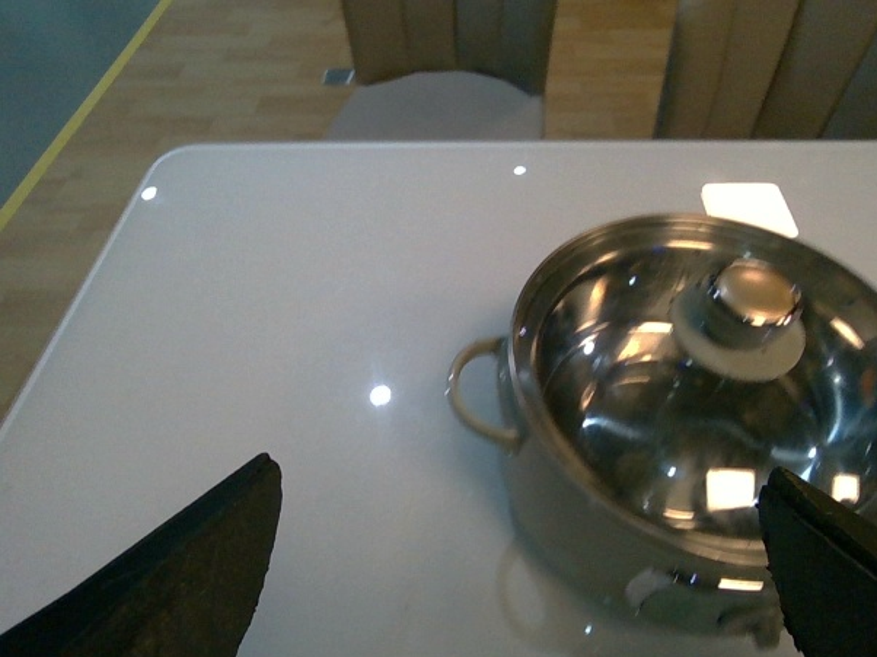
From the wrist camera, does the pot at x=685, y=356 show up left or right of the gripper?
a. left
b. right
b
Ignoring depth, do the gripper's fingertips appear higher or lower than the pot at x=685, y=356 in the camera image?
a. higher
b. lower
b
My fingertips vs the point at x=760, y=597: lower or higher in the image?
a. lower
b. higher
b
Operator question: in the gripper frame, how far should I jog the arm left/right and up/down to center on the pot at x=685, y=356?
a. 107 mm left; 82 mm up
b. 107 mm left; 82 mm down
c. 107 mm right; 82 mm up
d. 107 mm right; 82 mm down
d
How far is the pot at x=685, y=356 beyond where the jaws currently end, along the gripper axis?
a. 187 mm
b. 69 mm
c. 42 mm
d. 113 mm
a
